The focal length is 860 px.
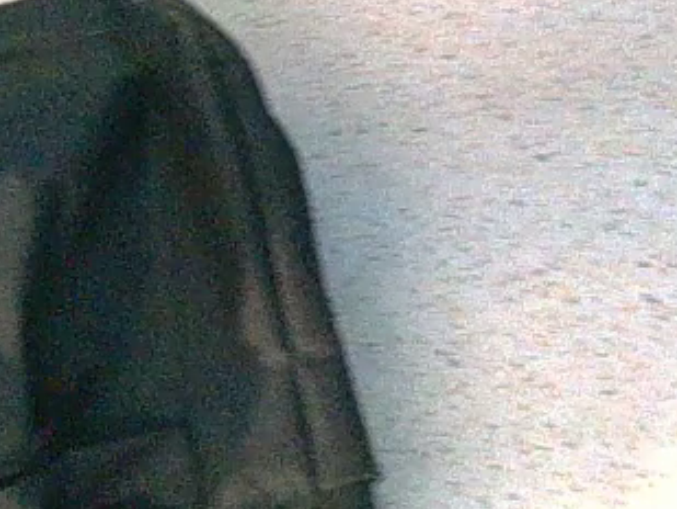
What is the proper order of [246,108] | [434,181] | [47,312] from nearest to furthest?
[47,312]
[246,108]
[434,181]

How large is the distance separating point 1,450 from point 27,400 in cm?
1.7

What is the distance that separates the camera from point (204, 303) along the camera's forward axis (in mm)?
304

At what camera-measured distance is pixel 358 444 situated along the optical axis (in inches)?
10.79

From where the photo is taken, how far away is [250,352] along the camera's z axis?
29.3 cm

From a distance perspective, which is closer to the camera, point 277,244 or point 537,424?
point 277,244

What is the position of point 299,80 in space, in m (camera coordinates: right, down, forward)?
(-0.021, -0.089, 0.436)

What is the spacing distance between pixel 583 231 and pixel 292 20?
0.624 feet

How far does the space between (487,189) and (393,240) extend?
0.161 feet

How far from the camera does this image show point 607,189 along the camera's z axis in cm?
38.7

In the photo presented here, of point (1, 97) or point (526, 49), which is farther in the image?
point (526, 49)

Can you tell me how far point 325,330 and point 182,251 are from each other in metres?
0.06

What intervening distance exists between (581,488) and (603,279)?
0.287 feet

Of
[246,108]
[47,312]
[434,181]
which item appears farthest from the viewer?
[434,181]

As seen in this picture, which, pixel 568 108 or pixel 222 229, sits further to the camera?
pixel 568 108

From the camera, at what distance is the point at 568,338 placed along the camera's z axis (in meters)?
0.36

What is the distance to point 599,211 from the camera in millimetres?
383

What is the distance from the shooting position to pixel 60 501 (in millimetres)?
260

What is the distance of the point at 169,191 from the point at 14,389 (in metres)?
0.10

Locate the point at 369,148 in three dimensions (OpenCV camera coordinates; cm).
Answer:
(1.4, -5.1, 41.2)

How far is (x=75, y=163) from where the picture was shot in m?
0.30

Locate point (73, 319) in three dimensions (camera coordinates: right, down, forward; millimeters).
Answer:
(-90, 22, 287)

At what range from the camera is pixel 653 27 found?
1.400 ft
